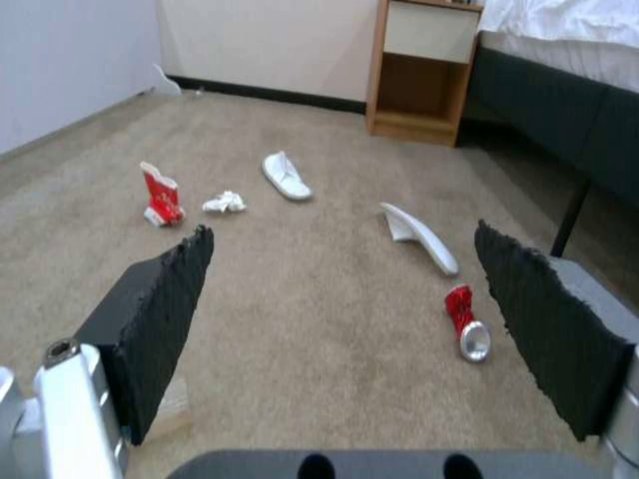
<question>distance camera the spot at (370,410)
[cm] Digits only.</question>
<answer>48.3</answer>
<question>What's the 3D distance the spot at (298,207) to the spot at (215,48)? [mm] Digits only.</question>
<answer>1126</answer>
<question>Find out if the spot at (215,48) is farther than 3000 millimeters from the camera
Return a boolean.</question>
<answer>false</answer>
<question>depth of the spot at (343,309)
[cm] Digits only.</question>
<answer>63.6</answer>
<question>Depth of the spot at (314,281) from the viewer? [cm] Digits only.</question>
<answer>69.1</answer>
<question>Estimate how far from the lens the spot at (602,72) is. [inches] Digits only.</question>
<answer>28.6</answer>
